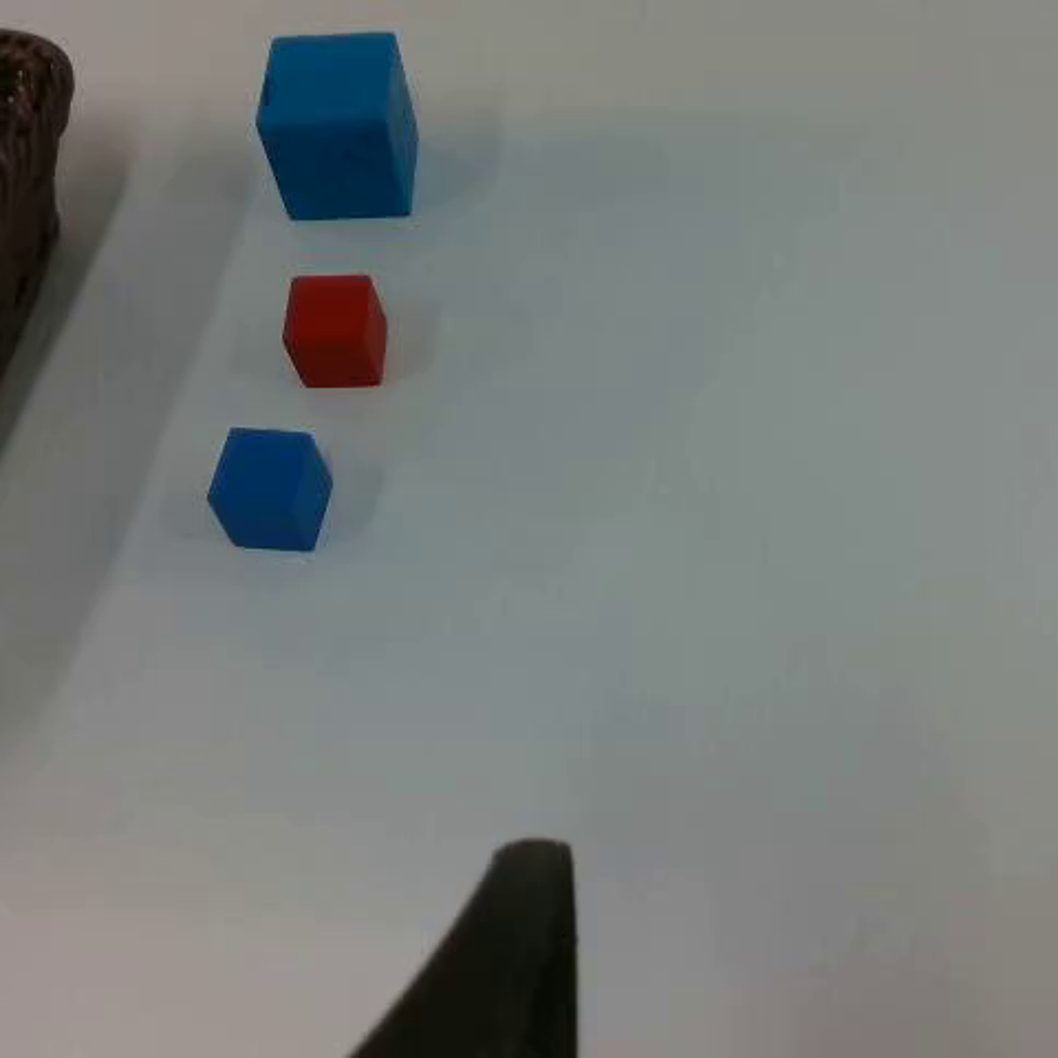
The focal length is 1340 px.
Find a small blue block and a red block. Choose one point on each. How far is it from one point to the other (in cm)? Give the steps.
Small blue block: pixel (272, 483), depth ≈ 44.3 cm
Red block: pixel (336, 325), depth ≈ 47.9 cm
Offset across the image ≈ 6.0 cm
Depth offset = 47.9 − 44.3 = 3.6 cm
Distance = √(offset across the image² + depth offset²) = √(6.0² + 3.6²) = 7.0 cm
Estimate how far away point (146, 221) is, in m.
0.551
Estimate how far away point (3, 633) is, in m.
0.450
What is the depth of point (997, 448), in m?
0.467
